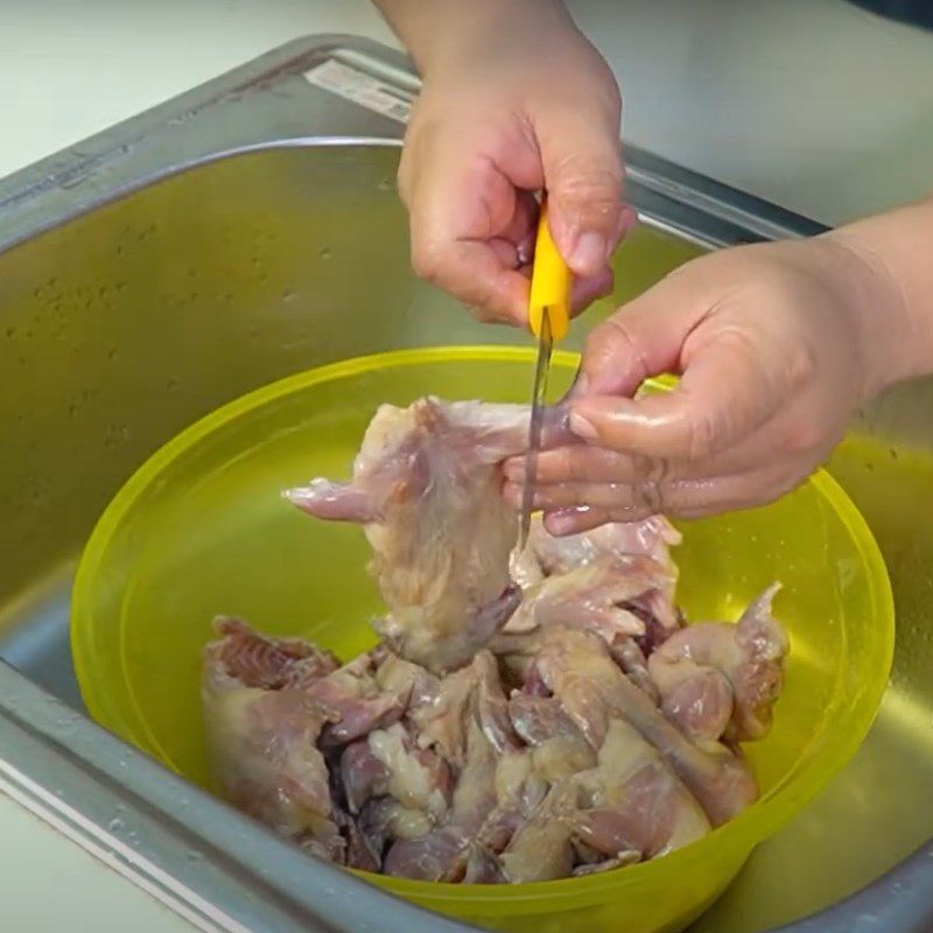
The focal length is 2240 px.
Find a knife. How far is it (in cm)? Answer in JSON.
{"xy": [546, 335], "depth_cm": 87.2}
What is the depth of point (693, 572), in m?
1.07
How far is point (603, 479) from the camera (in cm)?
87.4
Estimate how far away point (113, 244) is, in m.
1.07
